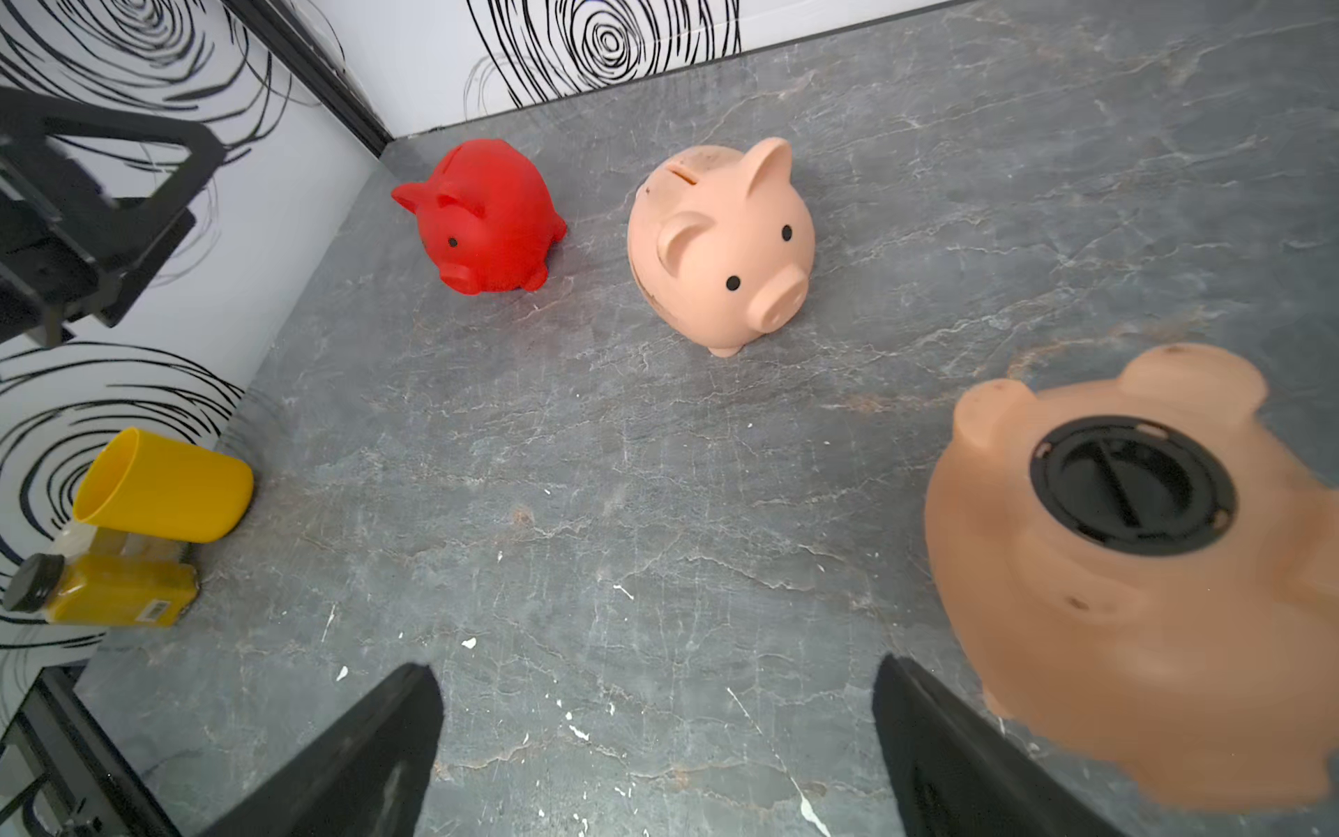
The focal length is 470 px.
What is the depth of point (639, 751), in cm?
24.7
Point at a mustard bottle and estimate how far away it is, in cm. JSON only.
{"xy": [109, 591], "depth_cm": 39.5}
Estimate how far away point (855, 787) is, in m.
0.208
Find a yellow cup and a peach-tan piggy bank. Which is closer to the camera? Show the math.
Yellow cup: at (160, 486), depth ≈ 41.0 cm
Peach-tan piggy bank: at (718, 224), depth ≈ 23.7 cm
Depths: 23.7 < 41.0
Closer to the camera: peach-tan piggy bank
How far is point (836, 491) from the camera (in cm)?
25.9
